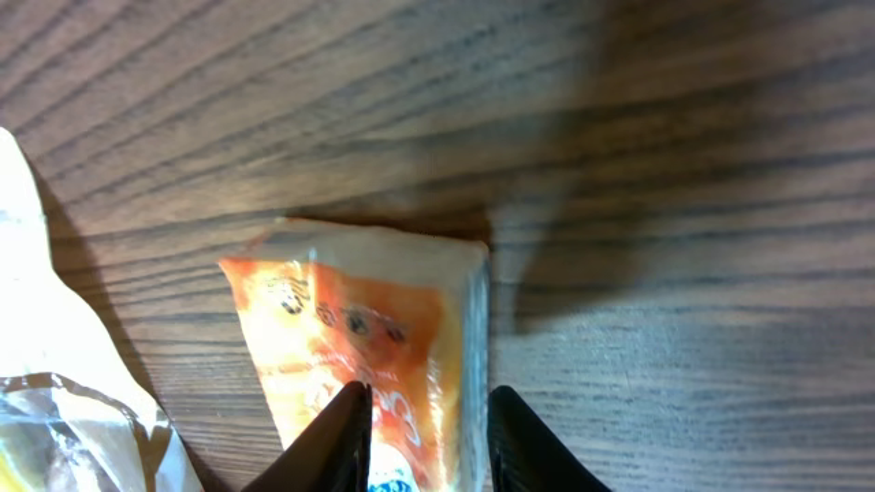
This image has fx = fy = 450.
Input: Should the hand be moved left or right to match up with the orange plastic-wrapped packet?
Output: left
Input: How far is the orange plastic-wrapped packet from me, looking through this camera (cm)?
Output: 8.4
